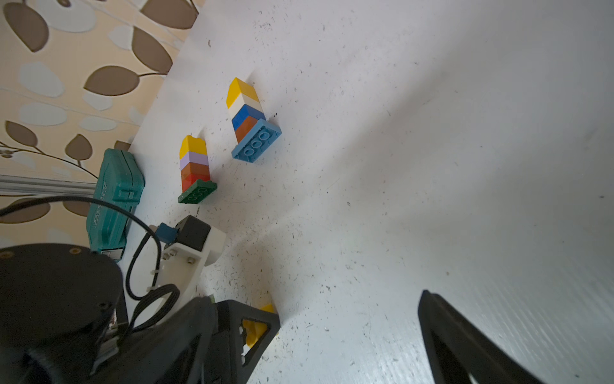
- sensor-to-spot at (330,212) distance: 22.4 centimetres.
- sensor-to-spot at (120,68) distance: 50.5 centimetres.
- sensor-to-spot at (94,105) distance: 54.5 centimetres.
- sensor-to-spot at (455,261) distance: 15.9 centimetres.
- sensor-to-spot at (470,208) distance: 15.8 centimetres.
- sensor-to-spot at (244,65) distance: 35.2 centimetres.
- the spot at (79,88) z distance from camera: 50.8 centimetres.
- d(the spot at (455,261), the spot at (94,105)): 80.3 centimetres.
